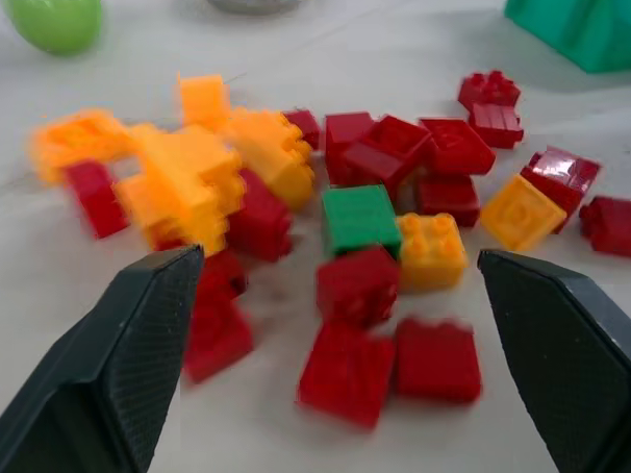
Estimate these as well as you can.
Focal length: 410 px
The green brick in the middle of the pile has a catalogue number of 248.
**Question:** How far into the scene is the surface at x=53, y=32, counting from the camera?
**Answer:** 14.0 inches

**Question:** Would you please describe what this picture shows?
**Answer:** Two dark gripper fingers reach toward a scattered pile of mostly red and yellow-orange toy bricks, with one green brick among them, on a pale surface.

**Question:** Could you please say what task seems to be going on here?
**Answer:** Picking up toy bricks

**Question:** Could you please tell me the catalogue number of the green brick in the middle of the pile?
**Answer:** The green brick's catalogue number is 248.

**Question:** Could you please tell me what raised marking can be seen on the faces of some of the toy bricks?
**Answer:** Small round studs

**Question:** How far back from the lens is the green block at x=359, y=220?
**Answer:** 7.7 inches

**Question:** I'm wondering how far the green block at x=359, y=220 is from the surface at x=171, y=148.
**Answer:** 3.7 inches

**Question:** I wonder if the surface at x=437, y=128 is further away from the camera than the surface at x=380, y=270.
**Answer:** yep

